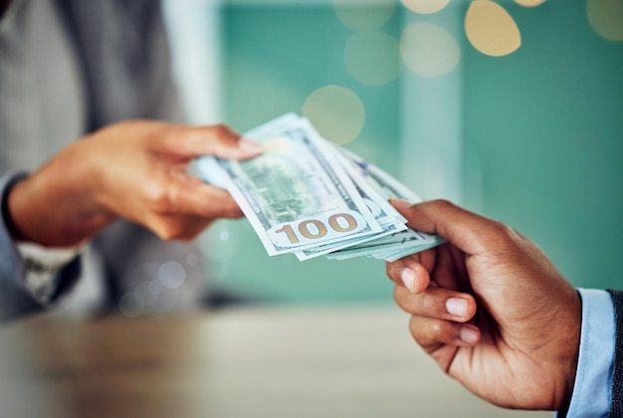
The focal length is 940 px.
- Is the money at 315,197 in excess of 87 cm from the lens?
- No.
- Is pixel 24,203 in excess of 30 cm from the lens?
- Yes.
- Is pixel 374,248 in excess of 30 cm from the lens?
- Yes.
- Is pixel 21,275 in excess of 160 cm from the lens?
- No.
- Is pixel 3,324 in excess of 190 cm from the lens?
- No.
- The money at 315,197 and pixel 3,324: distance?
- 43.5 cm.
